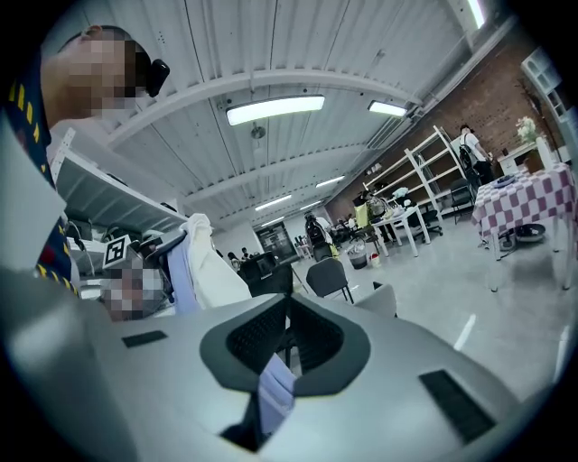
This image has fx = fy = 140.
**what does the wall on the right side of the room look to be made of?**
It looks like it's made of brick.

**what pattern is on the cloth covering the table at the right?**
It has a checkered pattern in purple and white.

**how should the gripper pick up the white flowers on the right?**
gently, low on the stems or holder

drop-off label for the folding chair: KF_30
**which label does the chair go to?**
KF_30

**Along the viewing direction, how far away is the spot at <326, 192>? Tell me briefly.**
16.9 feet from the camera.

